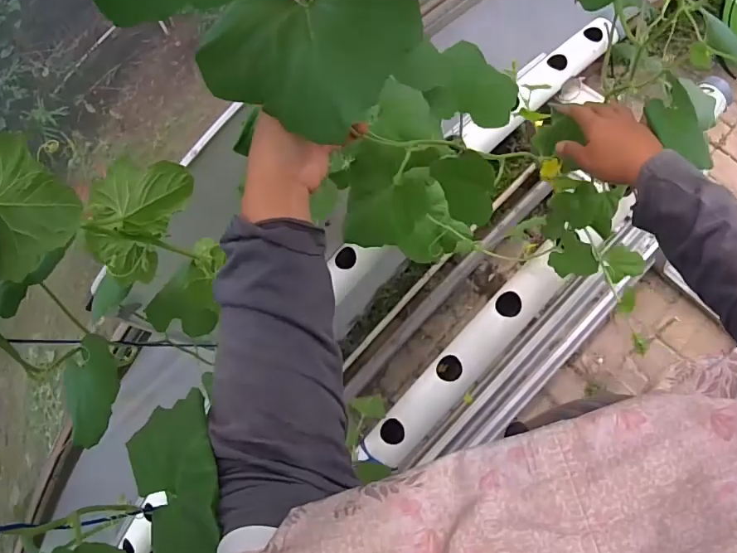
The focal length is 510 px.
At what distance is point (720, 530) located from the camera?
160 mm

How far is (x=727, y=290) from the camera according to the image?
32.8 centimetres

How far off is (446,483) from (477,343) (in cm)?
59.3

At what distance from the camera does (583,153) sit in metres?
0.476

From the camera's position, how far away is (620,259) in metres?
0.669

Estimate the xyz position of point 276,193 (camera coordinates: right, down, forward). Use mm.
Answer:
(-71, -60, 375)

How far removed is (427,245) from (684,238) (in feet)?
1.754

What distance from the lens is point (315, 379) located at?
36.9 centimetres

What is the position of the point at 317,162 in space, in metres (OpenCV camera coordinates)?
(-0.047, -0.094, 0.427)

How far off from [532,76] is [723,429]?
2.953 feet

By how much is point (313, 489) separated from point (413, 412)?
519 mm

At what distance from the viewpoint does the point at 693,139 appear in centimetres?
46.5

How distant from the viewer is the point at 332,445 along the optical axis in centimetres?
36.1

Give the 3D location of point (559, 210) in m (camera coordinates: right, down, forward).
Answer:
(0.239, -0.085, 0.612)

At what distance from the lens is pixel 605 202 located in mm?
697

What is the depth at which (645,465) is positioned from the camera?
0.209 metres

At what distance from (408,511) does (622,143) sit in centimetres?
39.2

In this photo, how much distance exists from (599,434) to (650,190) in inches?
10.49
